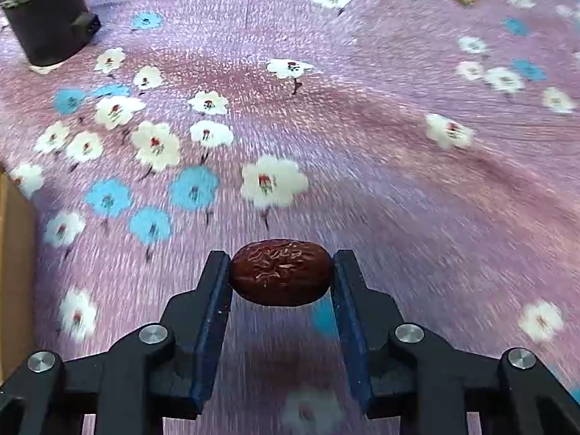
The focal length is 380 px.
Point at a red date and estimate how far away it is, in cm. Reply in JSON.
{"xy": [280, 273], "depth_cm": 11.0}
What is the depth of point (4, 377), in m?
0.086
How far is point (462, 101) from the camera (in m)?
0.193
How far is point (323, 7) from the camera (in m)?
0.242
